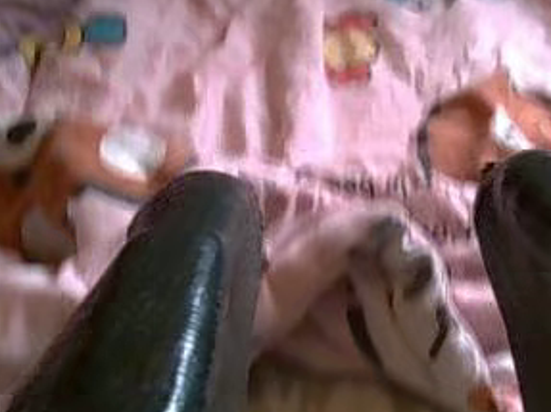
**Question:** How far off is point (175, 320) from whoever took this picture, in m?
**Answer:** 0.065 metres.

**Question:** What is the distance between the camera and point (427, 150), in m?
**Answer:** 0.643 metres.

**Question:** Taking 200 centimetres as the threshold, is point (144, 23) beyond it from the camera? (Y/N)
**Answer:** N.

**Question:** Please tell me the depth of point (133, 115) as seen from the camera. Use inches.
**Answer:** 27.0 inches.

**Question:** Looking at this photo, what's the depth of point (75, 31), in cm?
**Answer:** 76.2 centimetres.

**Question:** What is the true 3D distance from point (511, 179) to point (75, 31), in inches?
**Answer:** 28.6 inches.

